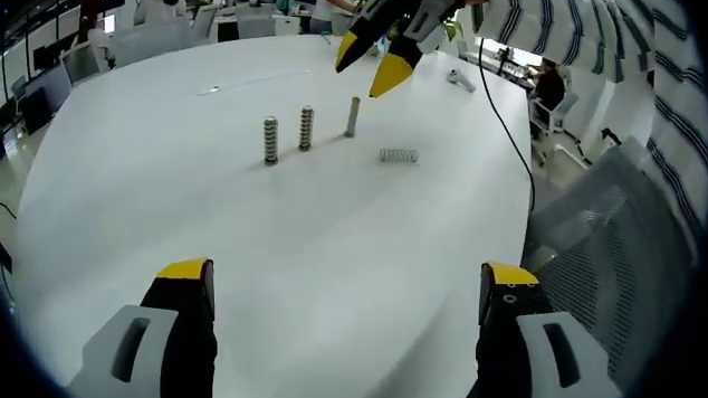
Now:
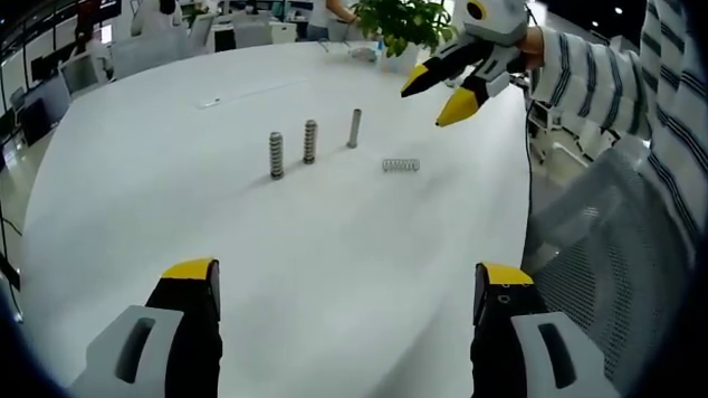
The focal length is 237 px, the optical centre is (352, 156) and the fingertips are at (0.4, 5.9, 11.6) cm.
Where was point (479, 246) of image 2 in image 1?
[479, 244]
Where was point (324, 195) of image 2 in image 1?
[318, 182]
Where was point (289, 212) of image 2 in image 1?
[282, 199]
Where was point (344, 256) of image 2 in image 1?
[337, 247]
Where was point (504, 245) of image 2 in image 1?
[503, 245]
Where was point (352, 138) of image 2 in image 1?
[350, 127]
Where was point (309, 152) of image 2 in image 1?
[305, 139]
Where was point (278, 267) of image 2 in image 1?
[269, 256]
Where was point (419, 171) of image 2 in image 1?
[418, 163]
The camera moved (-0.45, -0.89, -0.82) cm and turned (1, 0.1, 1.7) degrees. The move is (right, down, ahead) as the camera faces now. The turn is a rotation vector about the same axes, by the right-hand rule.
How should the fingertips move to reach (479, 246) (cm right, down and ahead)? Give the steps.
Same point in image 1: (479, 244)
Lens distortion: too large to triangulate
Estimated depth ≈ 22.3 cm
Right of the camera ≈ 14.2 cm
Down from the camera ≈ 10.0 cm
From the fingertips = (right, down, depth) - fingertips = (14.2, 10.0, 22.3) - (0.4, 5.9, 11.6) = (13.8, 4.1, 10.7) cm
Between the fingers? no
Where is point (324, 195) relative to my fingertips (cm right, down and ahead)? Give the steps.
Same point in image 1: (318, 182)
Lens distortion: small
With the camera's turn undone = (318, 182) rotated by (-1, -0.1, -1.7) degrees = (318, 187)
Parallax in y = 187 - 195 = -8 px, too small to triangulate
Estimated depth ≈ 26.3 cm
Right of the camera = (x - centre x) · depth / focal length = (324 - 352) · 26.3 / 237 = -3.1 cm
Down from the camera = (y - centre y) · depth / focal length = (195 - 156) · 26.3 / 237 = 4.3 cm
From the fingertips = (right, down, depth) - fingertips = (-3.1, 4.3, 26.3) - (0.4, 5.9, 11.6) = (-3.5, -1.6, 14.7) cm
Between the fingers? no
